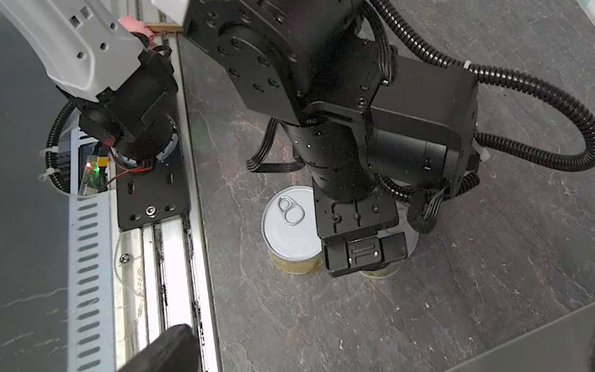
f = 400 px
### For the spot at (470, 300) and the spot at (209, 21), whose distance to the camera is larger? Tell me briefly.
The spot at (470, 300).

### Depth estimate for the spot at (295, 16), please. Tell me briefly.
I'd estimate 7.1 inches.

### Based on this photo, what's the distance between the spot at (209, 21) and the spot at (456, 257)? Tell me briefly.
Close to 15.7 inches.

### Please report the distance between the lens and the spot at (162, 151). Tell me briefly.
It's roughly 20.6 inches from the lens.

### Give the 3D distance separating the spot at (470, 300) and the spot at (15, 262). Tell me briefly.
About 19.1 inches.

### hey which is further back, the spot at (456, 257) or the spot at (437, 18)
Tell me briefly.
The spot at (437, 18) is more distant.

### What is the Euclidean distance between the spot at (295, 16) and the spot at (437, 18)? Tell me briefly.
About 21.0 inches, straight-line.

